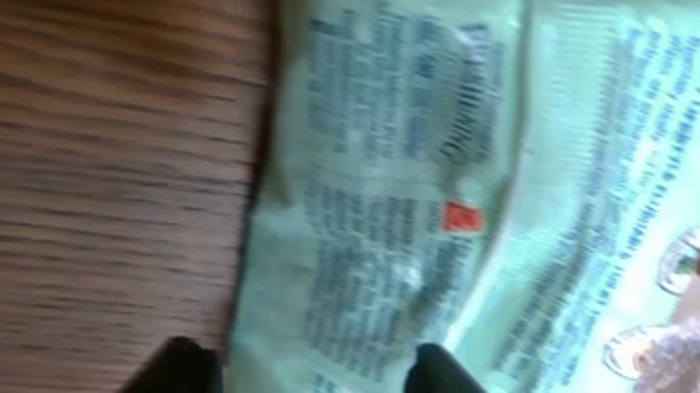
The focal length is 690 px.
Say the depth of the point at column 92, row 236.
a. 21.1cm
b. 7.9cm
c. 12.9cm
c
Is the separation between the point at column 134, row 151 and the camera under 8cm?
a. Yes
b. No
b
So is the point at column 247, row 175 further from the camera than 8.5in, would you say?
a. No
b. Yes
a
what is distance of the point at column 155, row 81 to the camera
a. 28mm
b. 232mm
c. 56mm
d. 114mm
d
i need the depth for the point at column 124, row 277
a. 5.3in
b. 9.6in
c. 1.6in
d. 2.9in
a
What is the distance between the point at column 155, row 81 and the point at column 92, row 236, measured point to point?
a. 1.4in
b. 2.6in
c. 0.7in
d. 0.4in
a
